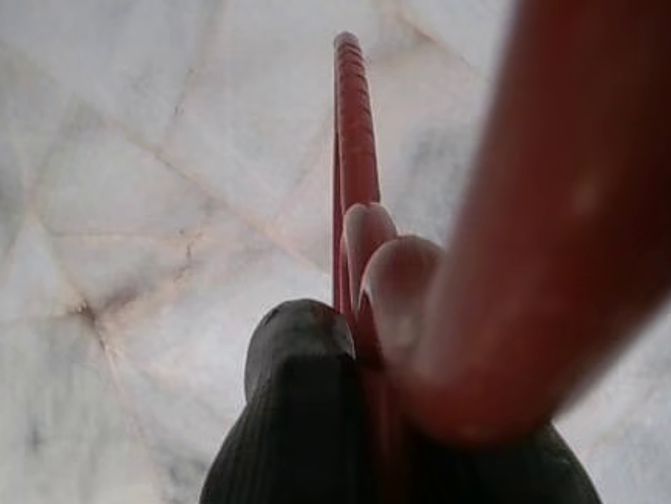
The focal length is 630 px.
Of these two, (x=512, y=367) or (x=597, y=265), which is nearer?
(x=512, y=367)

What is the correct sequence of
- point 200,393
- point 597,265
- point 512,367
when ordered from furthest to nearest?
point 200,393 → point 597,265 → point 512,367

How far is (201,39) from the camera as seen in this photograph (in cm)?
62.9

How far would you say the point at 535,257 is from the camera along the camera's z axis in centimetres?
9.9

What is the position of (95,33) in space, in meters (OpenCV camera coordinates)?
(-0.246, -0.224, 0.651)

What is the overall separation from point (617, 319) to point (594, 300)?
12 millimetres

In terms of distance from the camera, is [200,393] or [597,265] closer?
[597,265]

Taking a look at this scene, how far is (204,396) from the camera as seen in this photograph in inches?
29.18

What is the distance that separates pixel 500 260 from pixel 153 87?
2.017 ft

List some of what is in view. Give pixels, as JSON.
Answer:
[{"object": "smooth red hanger", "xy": [353, 152]}]

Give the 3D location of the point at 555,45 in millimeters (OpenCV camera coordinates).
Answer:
(37, -34, 106)

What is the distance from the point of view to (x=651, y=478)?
2.186 ft

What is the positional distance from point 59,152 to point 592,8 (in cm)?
69.5

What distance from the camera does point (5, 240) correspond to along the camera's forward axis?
29.97 inches

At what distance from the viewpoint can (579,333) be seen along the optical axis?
9.6 centimetres

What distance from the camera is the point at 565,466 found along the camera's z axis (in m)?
0.072

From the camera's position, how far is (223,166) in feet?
2.166

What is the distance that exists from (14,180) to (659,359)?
737mm
